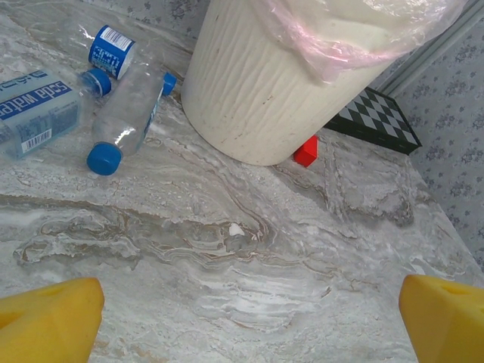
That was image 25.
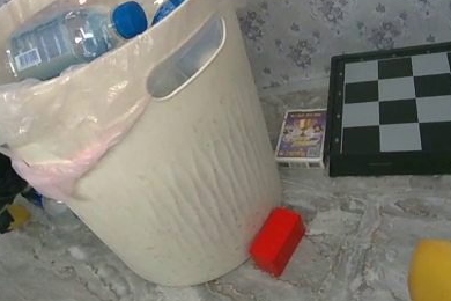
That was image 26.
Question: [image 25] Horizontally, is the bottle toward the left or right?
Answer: left

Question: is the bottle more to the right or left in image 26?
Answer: left

